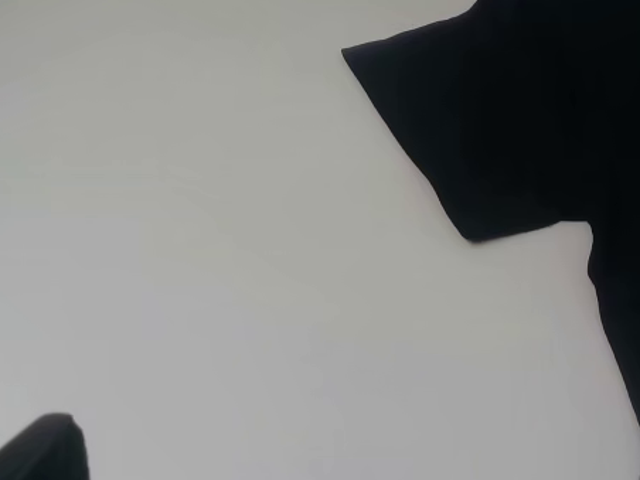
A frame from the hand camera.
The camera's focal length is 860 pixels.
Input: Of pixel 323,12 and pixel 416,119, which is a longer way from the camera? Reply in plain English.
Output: It's pixel 323,12.
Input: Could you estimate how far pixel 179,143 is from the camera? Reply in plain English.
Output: 51.8 cm.
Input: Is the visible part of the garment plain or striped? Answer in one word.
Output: plain
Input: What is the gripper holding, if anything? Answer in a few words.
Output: Nothing that can be seen
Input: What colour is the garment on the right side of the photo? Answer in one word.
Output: black
